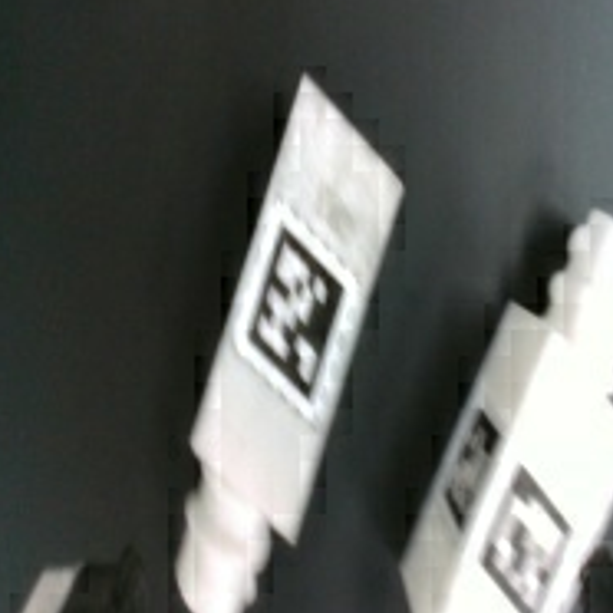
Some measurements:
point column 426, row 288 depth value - 167 mm
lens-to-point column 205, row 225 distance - 165 mm
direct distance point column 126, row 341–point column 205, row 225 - 33 mm
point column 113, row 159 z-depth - 164 mm
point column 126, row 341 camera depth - 168 mm
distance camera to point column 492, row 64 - 162 mm
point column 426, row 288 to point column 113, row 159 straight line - 100 mm
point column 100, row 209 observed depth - 165 mm
